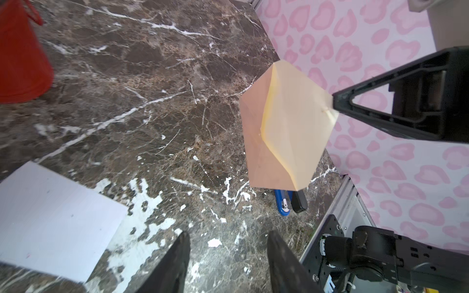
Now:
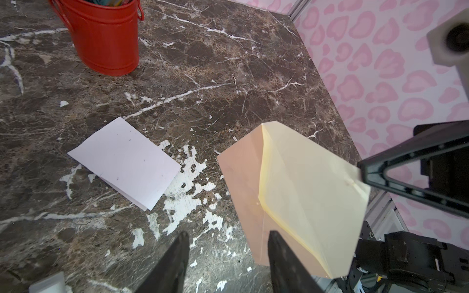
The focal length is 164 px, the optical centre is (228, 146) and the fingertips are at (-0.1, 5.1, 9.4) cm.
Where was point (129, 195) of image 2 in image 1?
[50, 271]
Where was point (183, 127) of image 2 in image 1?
[128, 156]
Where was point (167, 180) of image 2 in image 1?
[109, 232]
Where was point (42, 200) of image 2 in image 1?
out of view
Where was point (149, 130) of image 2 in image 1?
[79, 170]
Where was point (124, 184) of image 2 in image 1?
[40, 260]
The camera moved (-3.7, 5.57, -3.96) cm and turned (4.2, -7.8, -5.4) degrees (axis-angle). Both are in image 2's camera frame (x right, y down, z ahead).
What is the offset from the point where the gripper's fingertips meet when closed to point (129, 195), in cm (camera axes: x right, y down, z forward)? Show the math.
Same point in image 1: (50, 271)
Lens distortion: small
With the camera's turn undone = (50, 271) rotated by (-4.2, 7.8, 5.4) degrees = (75, 257)
Parallax in y = 257 - 195 = 62 px
Pixels from centre = 257 - 146 = 111 px
Depth = (focal length * move down - pixels from centre * move ahead) / parallax = (164 * 5.57 - 111 * (-3.96)) / 62 = (913.48 - (-439.56)) / 62 = 1353.04 / 62 = 21.8 cm
Right of the camera ≈ -13.0 cm
Down from the camera ≈ 6.1 cm
From the fingertips = (right, down, depth) - fingertips = (-13.0, 6.1, 21.8) - (-0.1, 5.1, 9.4) = (-12.9, 1.0, 12.4) cm
Between the fingers? no
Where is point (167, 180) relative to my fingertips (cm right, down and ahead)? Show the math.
Same point in image 1: (109, 232)
Lens distortion: small
With the camera's turn undone = (109, 232) rotated by (-4.2, 7.8, 5.4) degrees = (129, 229)
Parallax in y = 229 - 180 = 49 px
Pixels from centre = 229 - 146 = 83 px
Depth = (focal length * move down - pixels from centre * move ahead) / parallax = (164 * 5.57 - 83 * (-3.96)) / 49 = (913.48 - (-328.68)) / 49 = 1242.16 / 49 = 25.4 cm
Right of the camera ≈ -9.3 cm
Down from the camera ≈ 5.0 cm
From the fingertips = (right, down, depth) - fingertips = (-9.3, 5.0, 25.4) - (-0.1, 5.1, 9.4) = (-9.2, -0.1, 16.0) cm
Between the fingers? no
